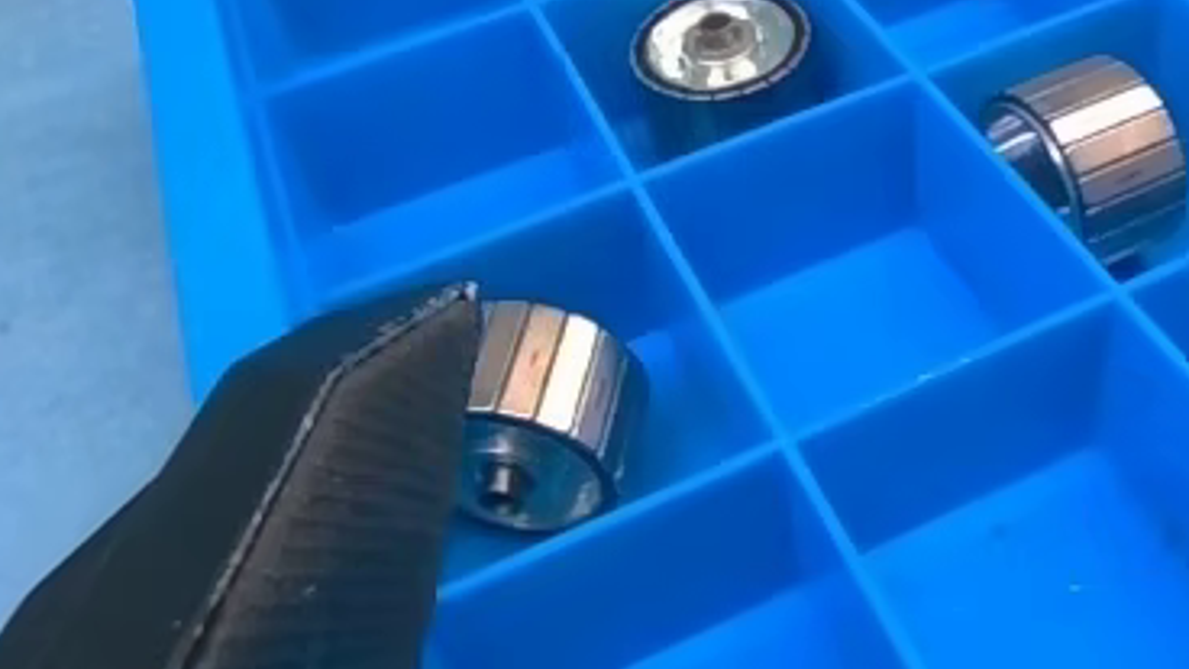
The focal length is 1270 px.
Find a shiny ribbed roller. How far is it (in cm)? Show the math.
Location: (1090, 140)
Edges: (1032, 78), (1179, 229)
Span in pixels = sqrt((1179 - 1032)**2 + (229 - 78)**2) = 211 px
True span ~ 3.5 cm
Distance = focal length * true span / span in pixels = 1270 * 3.5 / 211 = 21.1 cm
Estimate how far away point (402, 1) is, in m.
0.27
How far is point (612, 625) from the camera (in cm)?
16.8
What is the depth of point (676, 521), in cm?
16.2
